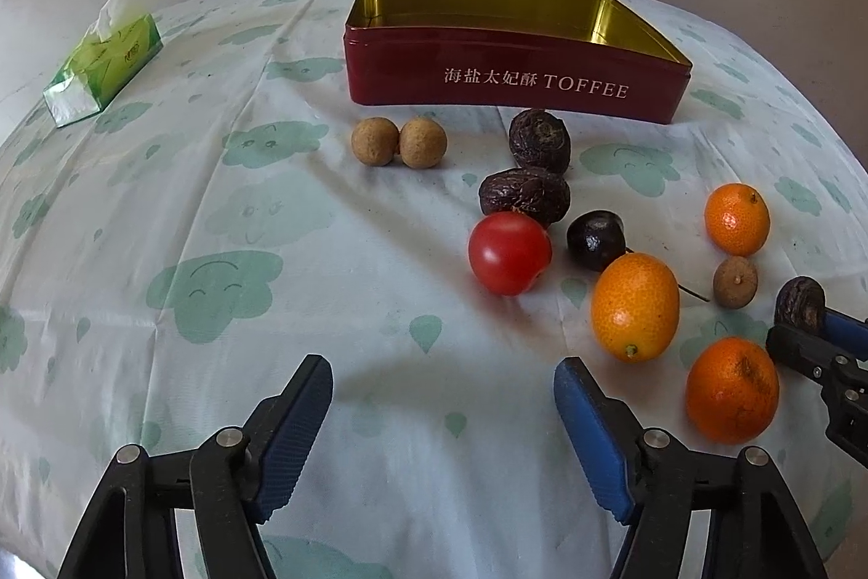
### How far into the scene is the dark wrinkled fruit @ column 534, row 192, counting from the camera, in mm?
142

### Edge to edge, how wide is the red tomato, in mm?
29

